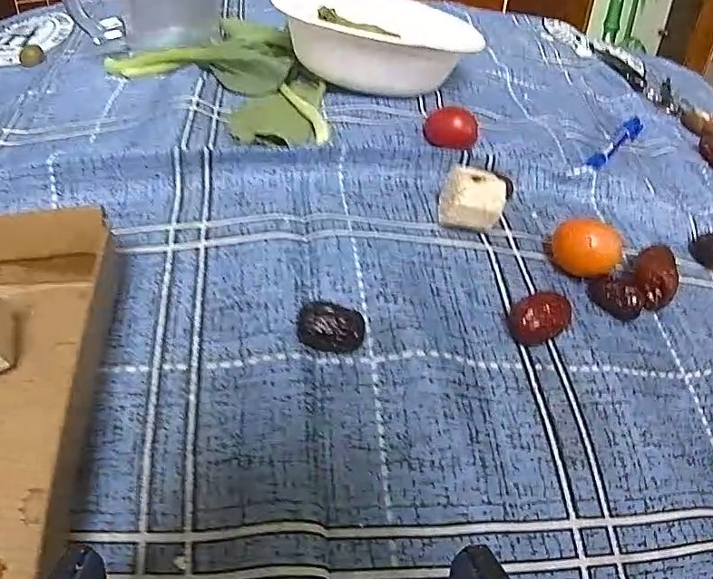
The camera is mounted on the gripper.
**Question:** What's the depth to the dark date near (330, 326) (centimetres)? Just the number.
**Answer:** 21.3

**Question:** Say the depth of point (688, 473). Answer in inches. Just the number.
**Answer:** 7.7

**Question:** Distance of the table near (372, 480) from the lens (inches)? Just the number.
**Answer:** 7.2

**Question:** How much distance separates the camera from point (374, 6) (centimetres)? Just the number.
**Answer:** 41.9

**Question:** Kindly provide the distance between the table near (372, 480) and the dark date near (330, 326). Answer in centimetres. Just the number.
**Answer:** 6.1

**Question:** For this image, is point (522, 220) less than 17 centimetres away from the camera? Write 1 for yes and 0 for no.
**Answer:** 0

